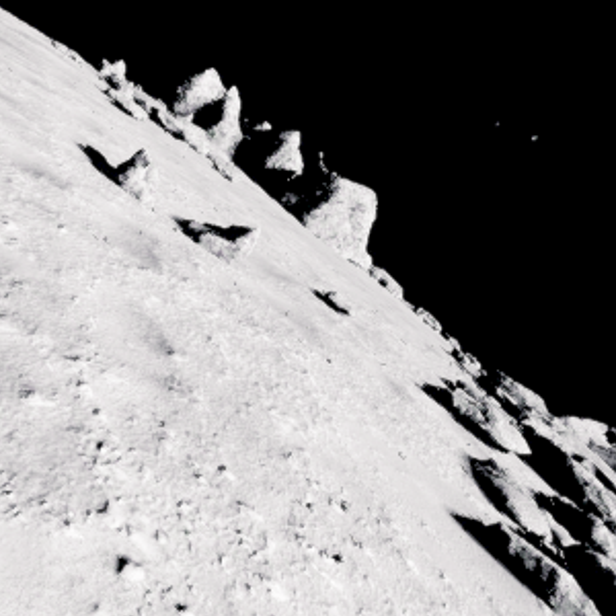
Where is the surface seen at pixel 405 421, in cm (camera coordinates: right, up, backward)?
(79, -93, -611)

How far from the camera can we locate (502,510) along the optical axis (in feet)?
18.9

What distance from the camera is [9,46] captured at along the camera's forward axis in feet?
31.4

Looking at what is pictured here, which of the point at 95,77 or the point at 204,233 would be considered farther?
the point at 95,77

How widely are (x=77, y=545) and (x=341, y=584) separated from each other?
50.9 inches

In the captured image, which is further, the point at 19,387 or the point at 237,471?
the point at 237,471

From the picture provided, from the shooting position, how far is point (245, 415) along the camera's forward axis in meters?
3.68

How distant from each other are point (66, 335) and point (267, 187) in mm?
21279

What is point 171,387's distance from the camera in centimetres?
332

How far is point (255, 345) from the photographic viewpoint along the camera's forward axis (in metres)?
4.94

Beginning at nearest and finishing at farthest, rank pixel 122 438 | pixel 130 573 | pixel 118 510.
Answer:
pixel 130 573 → pixel 118 510 → pixel 122 438

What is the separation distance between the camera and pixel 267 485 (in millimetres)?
3173

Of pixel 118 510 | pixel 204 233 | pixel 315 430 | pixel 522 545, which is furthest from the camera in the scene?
pixel 204 233

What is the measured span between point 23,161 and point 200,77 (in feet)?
71.0

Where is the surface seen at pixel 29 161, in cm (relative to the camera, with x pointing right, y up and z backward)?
(-227, 119, -498)

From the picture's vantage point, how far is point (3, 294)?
2.86m

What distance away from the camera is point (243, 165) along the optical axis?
25.2 m

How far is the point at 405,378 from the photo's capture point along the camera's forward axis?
805 cm

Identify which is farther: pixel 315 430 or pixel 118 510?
pixel 315 430

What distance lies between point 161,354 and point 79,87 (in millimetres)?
9256

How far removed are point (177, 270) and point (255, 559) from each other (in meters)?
3.05

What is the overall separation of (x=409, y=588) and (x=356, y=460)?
1.05m

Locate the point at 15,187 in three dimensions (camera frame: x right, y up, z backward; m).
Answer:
(-2.00, 0.81, -4.19)
